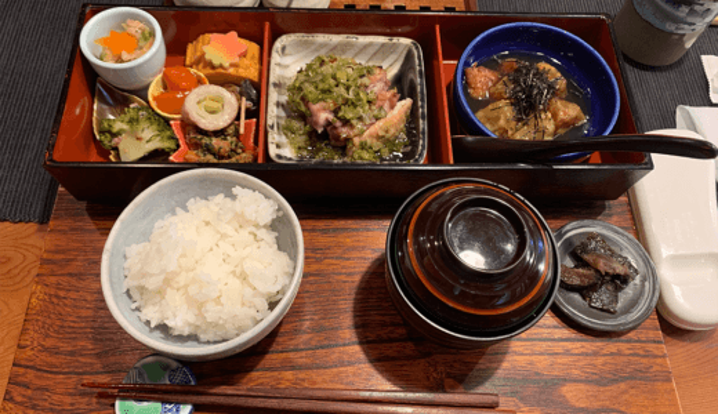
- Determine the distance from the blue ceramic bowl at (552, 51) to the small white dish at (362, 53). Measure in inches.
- I get 6 inches.
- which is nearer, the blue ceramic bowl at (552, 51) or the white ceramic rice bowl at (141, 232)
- Closer: the white ceramic rice bowl
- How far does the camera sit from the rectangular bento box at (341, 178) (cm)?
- Roughly 32 centimetres from the viewpoint.
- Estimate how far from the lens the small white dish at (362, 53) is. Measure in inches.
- That's 16 inches.
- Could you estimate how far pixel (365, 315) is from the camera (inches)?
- 12 inches or so.
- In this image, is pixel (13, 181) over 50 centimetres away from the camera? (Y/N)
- N.
